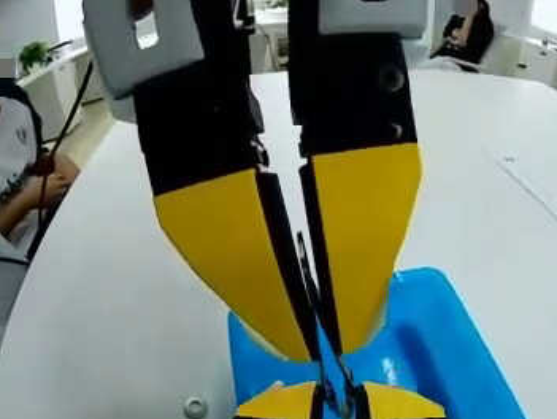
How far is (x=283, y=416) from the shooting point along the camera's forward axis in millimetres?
78

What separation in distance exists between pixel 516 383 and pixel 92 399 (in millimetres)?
282

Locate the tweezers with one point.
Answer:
[321,322]

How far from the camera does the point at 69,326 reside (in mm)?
227

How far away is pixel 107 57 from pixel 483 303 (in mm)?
258

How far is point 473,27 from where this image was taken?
1.671 meters

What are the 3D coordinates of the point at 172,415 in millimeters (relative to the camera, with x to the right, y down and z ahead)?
(-71, 120, 170)

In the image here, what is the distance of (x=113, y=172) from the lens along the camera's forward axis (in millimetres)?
426

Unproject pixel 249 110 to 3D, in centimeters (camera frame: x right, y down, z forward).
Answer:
(-0.6, -1.8, 6.1)

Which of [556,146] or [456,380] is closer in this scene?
[456,380]

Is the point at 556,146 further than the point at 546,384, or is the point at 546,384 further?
the point at 556,146

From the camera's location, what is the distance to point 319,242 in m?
0.066

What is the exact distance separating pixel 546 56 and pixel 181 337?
3332 millimetres

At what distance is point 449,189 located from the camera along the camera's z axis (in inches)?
12.77

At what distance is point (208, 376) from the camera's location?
190 millimetres

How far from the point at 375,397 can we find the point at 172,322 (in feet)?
0.589

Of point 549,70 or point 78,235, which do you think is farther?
point 549,70

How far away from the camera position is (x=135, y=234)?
31.2cm
